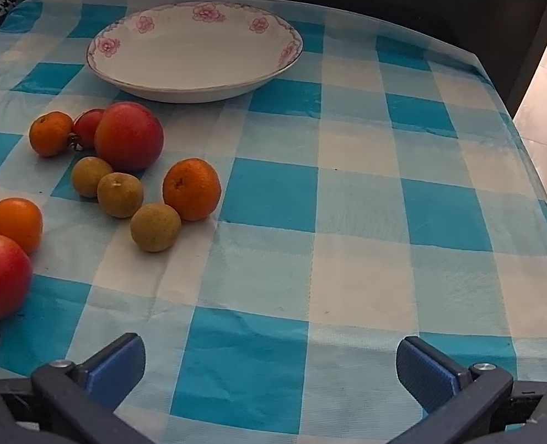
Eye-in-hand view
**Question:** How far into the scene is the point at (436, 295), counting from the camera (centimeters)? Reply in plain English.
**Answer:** From the viewpoint of this photo, the point at (436, 295) is 20.9 cm away.

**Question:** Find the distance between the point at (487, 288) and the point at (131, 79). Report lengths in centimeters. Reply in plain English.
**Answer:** distance from the point at (487, 288) to the point at (131, 79) is roughly 30.7 cm

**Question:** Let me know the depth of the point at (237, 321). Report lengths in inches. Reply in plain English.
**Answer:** From the lens, the point at (237, 321) is about 7.6 in away.

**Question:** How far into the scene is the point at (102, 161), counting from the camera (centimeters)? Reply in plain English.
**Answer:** Measured from the camera, the point at (102, 161) is 23.5 cm away.

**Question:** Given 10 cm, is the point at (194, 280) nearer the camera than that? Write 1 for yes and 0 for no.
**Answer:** 0

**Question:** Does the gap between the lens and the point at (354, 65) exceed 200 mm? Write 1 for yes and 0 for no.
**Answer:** 1

